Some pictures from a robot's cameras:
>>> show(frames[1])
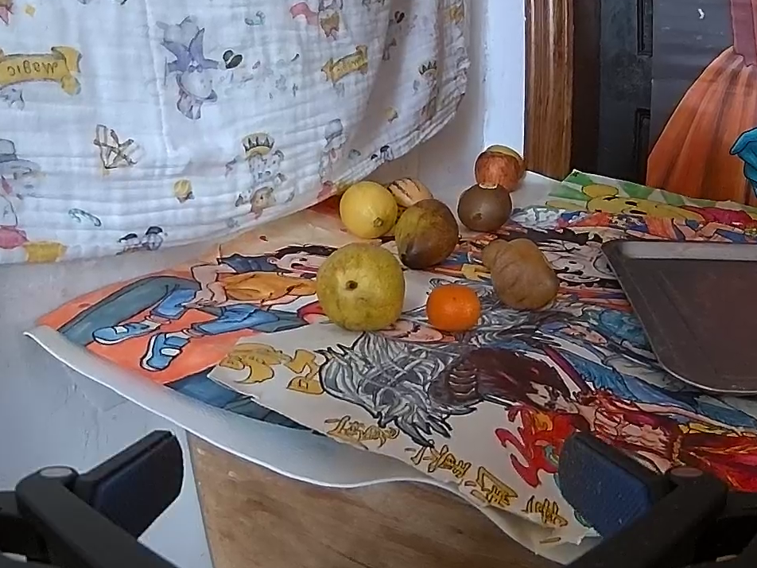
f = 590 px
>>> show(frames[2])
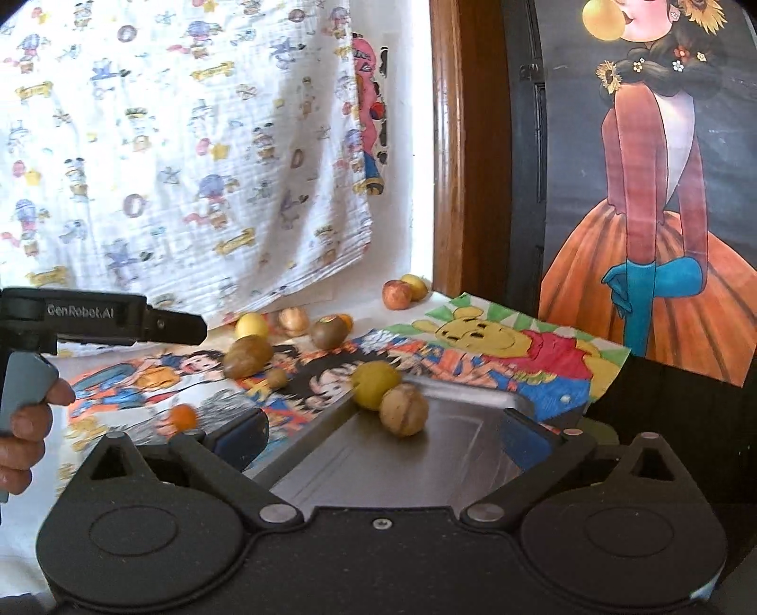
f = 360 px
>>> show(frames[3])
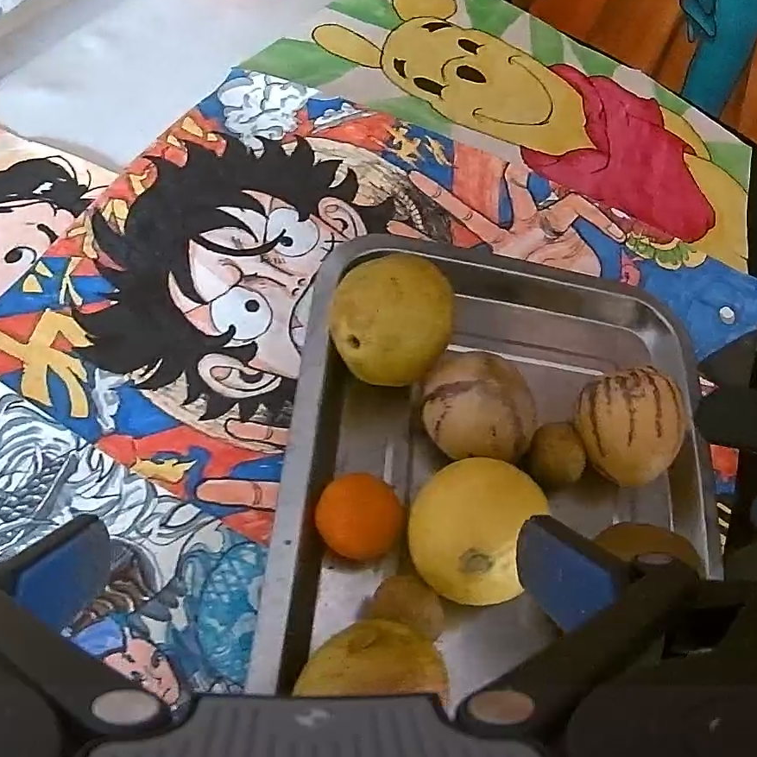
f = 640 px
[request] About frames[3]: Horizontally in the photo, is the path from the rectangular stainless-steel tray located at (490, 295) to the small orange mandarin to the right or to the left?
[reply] left
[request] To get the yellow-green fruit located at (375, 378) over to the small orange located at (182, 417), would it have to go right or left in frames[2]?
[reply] left
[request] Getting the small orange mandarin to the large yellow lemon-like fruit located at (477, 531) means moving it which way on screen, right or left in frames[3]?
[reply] right
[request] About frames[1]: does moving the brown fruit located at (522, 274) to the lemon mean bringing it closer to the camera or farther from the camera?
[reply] farther
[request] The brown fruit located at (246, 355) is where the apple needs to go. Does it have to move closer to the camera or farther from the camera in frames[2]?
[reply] closer
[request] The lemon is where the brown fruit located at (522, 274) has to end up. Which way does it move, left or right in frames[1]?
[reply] left
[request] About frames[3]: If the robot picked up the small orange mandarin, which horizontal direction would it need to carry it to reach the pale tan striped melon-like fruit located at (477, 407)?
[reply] right
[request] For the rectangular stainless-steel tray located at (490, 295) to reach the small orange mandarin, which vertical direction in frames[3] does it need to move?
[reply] down
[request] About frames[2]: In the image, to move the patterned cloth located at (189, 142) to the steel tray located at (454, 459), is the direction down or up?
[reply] down
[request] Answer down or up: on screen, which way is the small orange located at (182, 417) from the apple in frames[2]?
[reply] down
